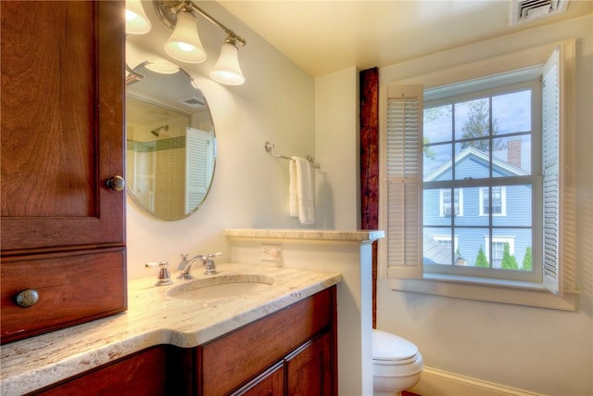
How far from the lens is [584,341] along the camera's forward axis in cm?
158

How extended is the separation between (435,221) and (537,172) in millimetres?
656

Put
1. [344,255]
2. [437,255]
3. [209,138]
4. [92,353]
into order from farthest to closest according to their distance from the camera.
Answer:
[437,255]
[209,138]
[344,255]
[92,353]

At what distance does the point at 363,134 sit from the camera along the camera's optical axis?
2.18 m

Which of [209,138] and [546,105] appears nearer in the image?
[209,138]

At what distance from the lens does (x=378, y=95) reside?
7.11ft

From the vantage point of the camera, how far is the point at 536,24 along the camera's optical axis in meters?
1.69

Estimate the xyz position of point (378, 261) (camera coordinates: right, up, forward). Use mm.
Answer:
(578, -451, 2041)

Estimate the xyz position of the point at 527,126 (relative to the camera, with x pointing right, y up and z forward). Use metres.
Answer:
(1.47, 0.45, 1.84)

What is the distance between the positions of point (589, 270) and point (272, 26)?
221 cm

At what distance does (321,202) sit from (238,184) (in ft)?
2.79

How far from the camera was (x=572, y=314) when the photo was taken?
5.25ft

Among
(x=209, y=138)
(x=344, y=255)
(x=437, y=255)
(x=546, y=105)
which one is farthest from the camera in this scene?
(x=437, y=255)

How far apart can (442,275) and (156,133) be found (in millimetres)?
1937

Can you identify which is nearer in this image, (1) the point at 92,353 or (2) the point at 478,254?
(1) the point at 92,353

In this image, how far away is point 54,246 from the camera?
1.88ft

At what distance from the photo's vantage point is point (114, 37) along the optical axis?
69 cm

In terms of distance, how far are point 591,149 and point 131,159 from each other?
228 centimetres

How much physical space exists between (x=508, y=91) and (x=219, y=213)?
1988 mm

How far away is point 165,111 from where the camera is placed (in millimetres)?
1226

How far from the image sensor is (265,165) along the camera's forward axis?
1.77 m

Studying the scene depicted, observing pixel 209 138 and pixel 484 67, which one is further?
pixel 484 67

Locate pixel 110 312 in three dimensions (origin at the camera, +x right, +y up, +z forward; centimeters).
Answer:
(-42, -26, 66)
